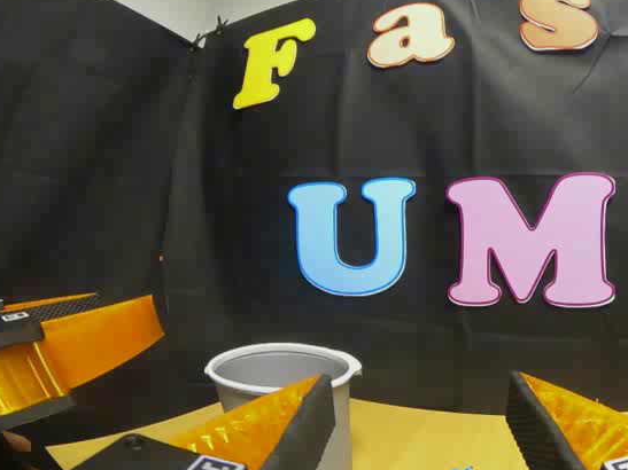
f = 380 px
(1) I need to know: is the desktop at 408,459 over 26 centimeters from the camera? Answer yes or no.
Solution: Yes.
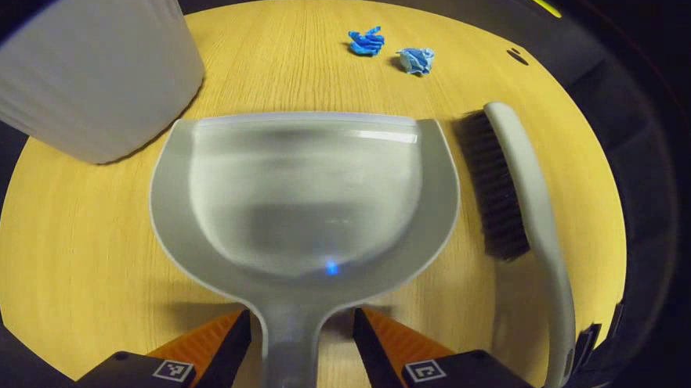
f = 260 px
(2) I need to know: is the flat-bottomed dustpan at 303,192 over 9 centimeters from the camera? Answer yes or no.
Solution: Yes.
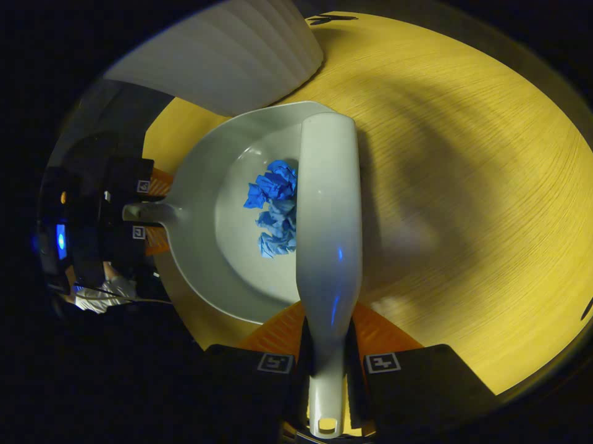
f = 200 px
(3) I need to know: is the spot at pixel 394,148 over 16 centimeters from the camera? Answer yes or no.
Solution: No.
